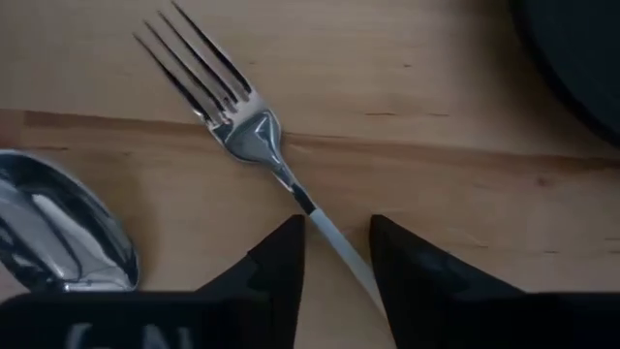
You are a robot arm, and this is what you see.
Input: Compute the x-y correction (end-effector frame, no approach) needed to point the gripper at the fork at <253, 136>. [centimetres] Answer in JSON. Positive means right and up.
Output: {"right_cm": -2.9, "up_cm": 3.4}
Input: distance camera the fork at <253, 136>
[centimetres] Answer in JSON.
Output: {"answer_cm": 10.0}
